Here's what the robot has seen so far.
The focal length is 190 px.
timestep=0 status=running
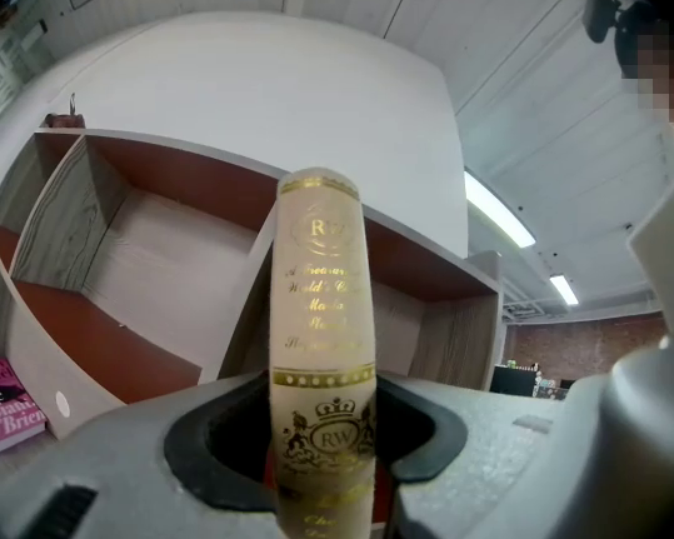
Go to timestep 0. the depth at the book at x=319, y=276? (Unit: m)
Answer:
0.084
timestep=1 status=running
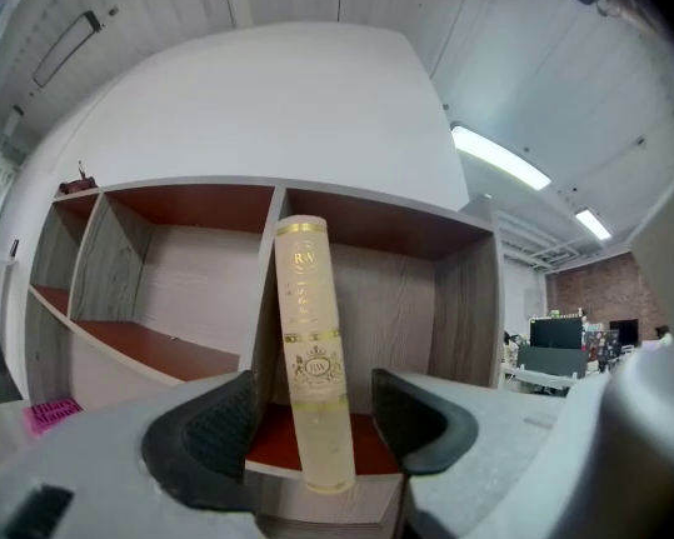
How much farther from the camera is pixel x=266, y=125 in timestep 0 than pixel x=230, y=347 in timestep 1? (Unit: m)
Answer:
0.062
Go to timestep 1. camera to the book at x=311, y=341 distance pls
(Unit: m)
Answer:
0.121
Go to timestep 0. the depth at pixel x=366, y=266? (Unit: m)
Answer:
0.100
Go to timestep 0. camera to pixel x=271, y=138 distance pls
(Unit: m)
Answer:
0.310
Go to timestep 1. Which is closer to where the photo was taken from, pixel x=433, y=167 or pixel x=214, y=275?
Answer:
pixel x=214, y=275
